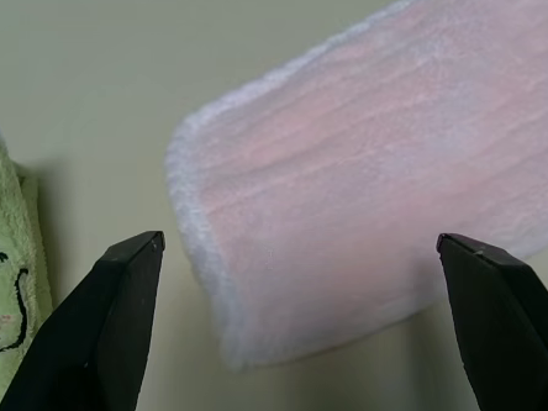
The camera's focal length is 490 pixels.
Q: Which sits further from the lens, the spot at 393,112 or the spot at 241,400? Tell me briefly.
A: The spot at 393,112 is more distant.
Q: What distance separates the spot at 427,343 from the camera? (Unit: inches) Tell me briefly.
A: Looks like 6.2 inches.
Q: Is the spot at 422,235 more than 3 inches from where the picture was taken?
A: Yep
Q: distance camera the spot at 5,256
(Unit: inches) Tell me briefly.
A: I'd estimate 6.7 inches.
Q: Roughly how far is the spot at 241,400 from the spot at 393,112 in the actual scene? (Unit: inches) Tell me briefly.
A: That's roughly 5.0 inches.
Q: How far off is the spot at 262,356 from whoever took this picture? (Unit: inches) Tell me briefly.
A: That's 6.5 inches.
Q: Compute the depth of the spot at 353,189 in camera coordinates. (Unit: inches) Tell me briefly.
A: I'd estimate 7.5 inches.
